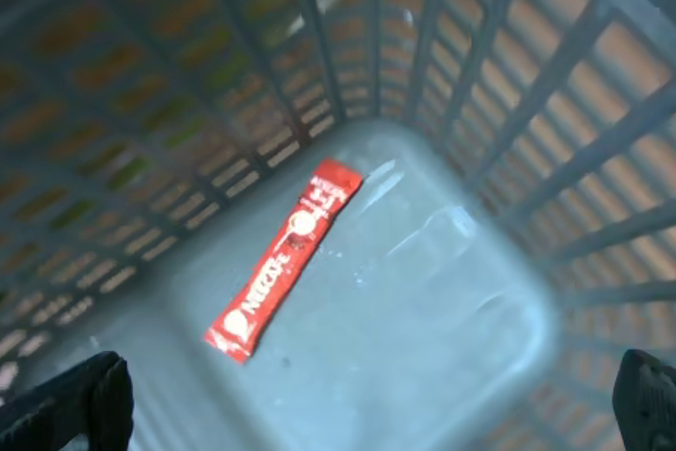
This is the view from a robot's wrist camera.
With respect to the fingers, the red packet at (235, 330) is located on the left.
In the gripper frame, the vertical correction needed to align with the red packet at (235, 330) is 16 centimeters down.
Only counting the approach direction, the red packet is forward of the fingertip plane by 20 centimeters.
